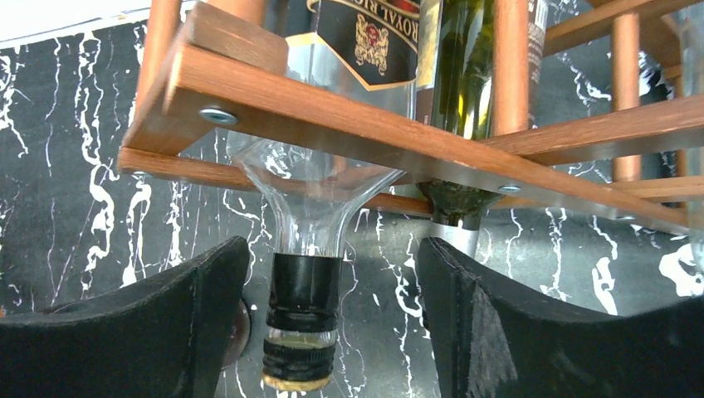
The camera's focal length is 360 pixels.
Operator: On which side should I place a label so it sits over the wooden wine rack @ (213, 64), left or right?
Robot: left
Operator: Suppose the wine bottle @ (443, 37) stays put and the gripper edges left from the camera's view. Does the gap between them shrink?
Robot: no
